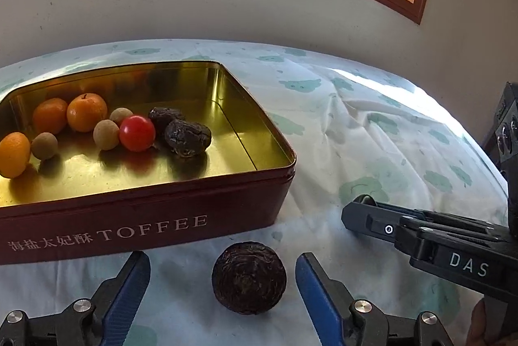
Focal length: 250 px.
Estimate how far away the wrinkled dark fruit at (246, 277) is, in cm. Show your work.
True size ≈ 3.7 cm
Endpoints: (211, 277), (286, 277)
Apparent size = 286 - 211 = 75 px
Depth = focal length × true size / apparent size = 250 × 3.7 / 75 = 12.3 cm
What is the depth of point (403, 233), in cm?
10.4
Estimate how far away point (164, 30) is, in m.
0.542
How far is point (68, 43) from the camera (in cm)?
50.0
